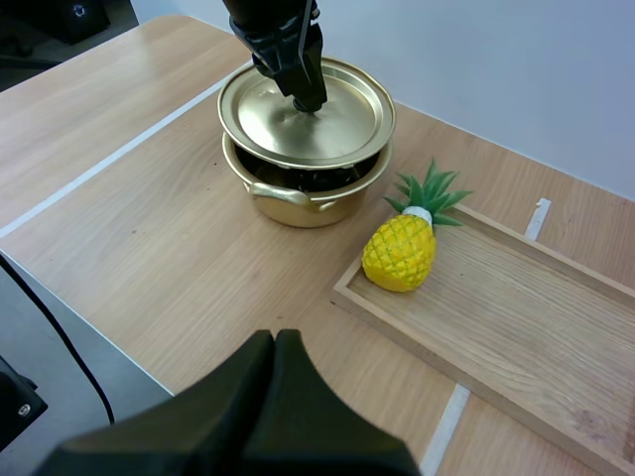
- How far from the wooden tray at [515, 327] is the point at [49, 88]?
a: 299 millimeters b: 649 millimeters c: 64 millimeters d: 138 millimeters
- b
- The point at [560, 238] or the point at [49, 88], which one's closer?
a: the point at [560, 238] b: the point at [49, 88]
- a
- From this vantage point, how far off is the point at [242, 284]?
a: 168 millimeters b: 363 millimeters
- b
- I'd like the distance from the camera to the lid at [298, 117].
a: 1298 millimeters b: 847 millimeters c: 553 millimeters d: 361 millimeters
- d
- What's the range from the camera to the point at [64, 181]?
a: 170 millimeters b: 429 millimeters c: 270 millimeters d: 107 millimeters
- b
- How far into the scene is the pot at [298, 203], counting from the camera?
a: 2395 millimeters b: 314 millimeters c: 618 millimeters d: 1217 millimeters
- b
